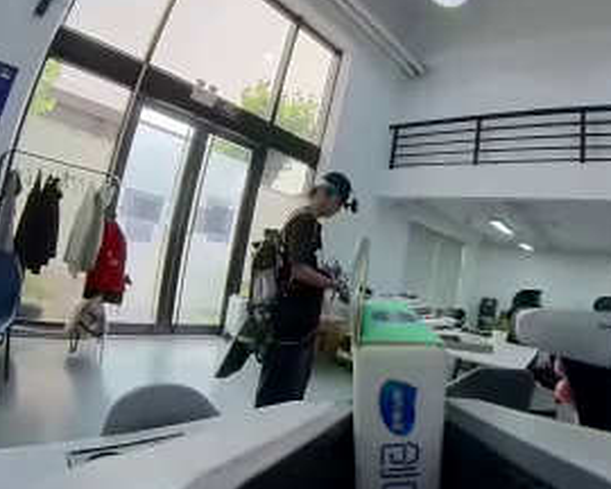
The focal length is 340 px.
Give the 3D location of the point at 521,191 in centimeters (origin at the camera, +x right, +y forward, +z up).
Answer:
(287.1, 392.5, 72.4)

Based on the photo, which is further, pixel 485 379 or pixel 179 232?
pixel 179 232

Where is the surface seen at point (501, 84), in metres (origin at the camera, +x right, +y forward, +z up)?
(2.979, 4.439, 2.563)

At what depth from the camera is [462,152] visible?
4.779m

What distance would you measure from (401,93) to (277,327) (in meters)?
5.517

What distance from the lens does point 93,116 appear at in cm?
311.7

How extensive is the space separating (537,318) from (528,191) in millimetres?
4684

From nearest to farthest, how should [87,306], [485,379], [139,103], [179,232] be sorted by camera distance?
[485,379], [87,306], [139,103], [179,232]

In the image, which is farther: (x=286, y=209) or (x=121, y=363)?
(x=286, y=209)

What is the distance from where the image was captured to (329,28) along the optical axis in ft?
15.535

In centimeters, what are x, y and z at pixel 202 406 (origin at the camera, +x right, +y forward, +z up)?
(-28.3, 87.2, -42.2)

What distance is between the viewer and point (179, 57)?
3.601m

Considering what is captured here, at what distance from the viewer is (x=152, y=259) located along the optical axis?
3768mm

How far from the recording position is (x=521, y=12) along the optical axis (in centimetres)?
415.0

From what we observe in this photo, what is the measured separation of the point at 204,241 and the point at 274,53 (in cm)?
273.6

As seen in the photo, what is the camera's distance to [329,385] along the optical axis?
3326 millimetres

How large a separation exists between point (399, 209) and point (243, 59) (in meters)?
3.662

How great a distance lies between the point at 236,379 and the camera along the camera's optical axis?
3141mm

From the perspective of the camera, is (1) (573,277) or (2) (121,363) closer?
(2) (121,363)

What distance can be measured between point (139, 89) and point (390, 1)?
457.7 centimetres

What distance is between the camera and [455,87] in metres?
5.046

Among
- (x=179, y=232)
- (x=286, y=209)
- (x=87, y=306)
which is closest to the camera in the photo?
(x=87, y=306)

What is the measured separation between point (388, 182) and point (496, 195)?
188.6 centimetres
